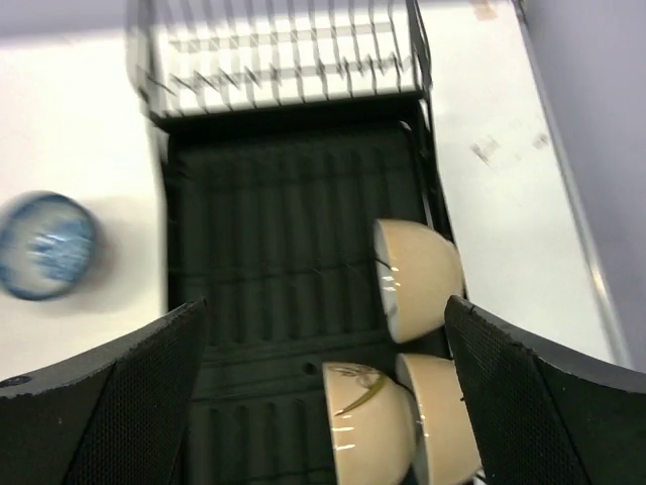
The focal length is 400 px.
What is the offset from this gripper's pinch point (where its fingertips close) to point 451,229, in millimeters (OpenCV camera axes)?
(121, -37, 245)

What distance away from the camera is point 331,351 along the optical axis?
42.5cm

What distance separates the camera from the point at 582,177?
20.96 inches

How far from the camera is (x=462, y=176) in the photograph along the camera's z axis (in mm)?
513

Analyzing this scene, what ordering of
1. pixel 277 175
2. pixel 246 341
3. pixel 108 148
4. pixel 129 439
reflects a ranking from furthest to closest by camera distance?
pixel 108 148 > pixel 277 175 > pixel 246 341 > pixel 129 439

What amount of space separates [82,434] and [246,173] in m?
0.442

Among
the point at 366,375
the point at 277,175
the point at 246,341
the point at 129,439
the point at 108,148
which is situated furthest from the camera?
the point at 108,148

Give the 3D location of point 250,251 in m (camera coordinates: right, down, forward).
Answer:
(-0.093, 0.002, 0.462)

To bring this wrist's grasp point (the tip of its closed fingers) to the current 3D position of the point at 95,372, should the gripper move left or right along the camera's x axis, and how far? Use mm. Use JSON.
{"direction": "left", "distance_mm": 46}

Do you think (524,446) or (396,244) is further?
(396,244)

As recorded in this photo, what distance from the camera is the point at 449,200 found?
503 millimetres

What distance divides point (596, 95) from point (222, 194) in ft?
1.613

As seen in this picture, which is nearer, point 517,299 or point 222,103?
point 517,299

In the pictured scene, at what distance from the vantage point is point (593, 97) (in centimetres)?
51.1

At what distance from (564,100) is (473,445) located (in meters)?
0.500

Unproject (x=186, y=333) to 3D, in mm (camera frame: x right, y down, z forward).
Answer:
(-45, 26, 123)

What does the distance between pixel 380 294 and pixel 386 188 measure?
12.9 centimetres

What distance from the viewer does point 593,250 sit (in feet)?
1.605

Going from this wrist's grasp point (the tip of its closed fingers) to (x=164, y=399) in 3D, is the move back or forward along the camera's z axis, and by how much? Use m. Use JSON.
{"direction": "back", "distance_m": 0.043}

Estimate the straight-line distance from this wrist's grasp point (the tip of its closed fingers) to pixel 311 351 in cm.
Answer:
29.3

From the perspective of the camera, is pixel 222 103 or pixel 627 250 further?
pixel 222 103

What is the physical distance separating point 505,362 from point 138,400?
0.089 m

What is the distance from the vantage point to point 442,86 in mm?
556

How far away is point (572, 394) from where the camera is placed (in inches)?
2.83

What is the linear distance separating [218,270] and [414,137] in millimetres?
283

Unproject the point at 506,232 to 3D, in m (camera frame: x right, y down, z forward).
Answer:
(0.216, -0.020, 0.488)

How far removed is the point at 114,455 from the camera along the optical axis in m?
0.082
